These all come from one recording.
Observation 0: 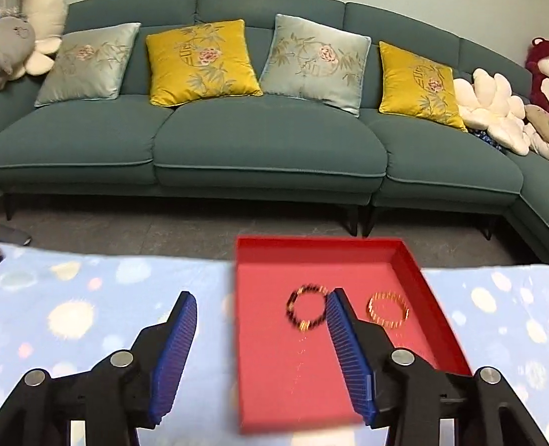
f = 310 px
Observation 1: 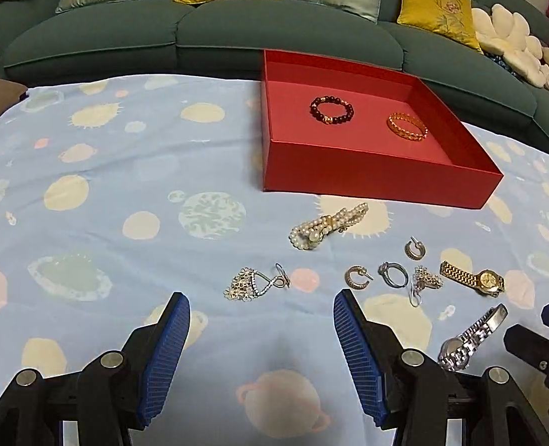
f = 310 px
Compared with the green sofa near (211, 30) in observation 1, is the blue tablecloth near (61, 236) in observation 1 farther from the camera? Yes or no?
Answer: No.
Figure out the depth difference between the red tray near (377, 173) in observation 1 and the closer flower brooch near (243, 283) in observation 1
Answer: Roughly 4.7 cm.
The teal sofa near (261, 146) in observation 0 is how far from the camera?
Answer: Roughly 85.1 cm.
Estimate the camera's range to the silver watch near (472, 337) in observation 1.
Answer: Roughly 18.3 cm.
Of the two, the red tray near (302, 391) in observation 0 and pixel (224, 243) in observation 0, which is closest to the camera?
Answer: The red tray near (302, 391) in observation 0.
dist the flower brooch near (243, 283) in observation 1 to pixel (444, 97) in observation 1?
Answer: Roughly 100.5 cm.
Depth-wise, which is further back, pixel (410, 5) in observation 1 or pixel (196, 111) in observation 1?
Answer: Pixel (410, 5) in observation 1.
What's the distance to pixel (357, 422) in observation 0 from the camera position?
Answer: Roughly 24.3 cm.
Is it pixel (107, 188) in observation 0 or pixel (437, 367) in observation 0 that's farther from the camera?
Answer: Pixel (107, 188) in observation 0.
